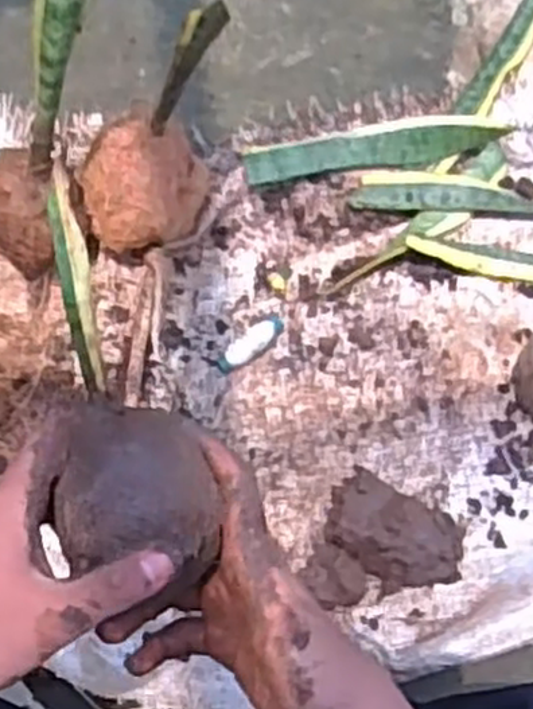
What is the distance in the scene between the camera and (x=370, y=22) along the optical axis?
2.808 ft

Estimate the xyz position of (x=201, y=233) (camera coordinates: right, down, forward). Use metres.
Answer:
(-0.051, -0.091, 0.762)

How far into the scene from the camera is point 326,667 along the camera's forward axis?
0.38m

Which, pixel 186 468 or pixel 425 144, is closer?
pixel 186 468

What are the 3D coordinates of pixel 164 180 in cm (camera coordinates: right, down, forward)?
(-7.4, -12.2, 71.0)

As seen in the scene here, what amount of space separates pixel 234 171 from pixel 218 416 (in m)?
0.20

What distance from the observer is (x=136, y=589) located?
37.4 cm

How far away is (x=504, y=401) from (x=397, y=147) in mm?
223

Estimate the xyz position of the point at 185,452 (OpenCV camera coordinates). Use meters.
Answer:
(-0.035, 0.043, 0.401)

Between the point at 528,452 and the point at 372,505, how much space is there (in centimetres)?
14.5

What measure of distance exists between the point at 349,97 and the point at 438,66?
3.13 inches

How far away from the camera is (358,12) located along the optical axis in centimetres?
86.0

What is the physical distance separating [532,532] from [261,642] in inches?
14.85

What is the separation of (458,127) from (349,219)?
109 millimetres

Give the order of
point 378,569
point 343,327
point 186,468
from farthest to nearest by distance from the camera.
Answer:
point 343,327, point 378,569, point 186,468

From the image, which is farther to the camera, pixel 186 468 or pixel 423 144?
pixel 423 144

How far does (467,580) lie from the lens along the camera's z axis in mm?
670

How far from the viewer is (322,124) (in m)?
0.81

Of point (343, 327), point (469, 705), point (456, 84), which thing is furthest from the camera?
point (456, 84)

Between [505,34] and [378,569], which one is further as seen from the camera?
[505,34]

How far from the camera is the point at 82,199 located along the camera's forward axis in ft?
2.37

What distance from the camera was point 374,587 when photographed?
667 mm

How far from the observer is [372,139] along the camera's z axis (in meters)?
0.79
